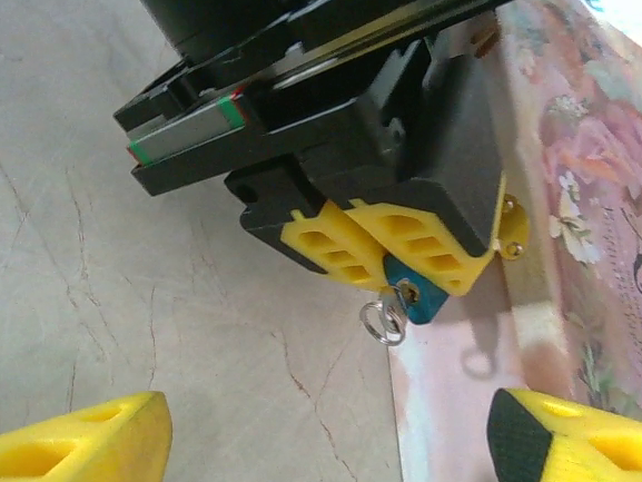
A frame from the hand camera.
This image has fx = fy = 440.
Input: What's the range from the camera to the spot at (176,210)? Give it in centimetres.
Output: The spot at (176,210) is at a depth of 16.6 centimetres.
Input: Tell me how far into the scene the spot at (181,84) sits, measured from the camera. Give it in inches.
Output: The camera sees the spot at (181,84) at a depth of 3.7 inches.
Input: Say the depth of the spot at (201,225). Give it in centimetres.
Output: The depth of the spot at (201,225) is 17.0 centimetres.
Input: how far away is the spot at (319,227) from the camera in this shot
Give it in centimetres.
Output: The camera sees the spot at (319,227) at a depth of 11.1 centimetres.
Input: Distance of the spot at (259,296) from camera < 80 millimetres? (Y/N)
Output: N
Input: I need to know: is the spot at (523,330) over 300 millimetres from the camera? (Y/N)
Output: N
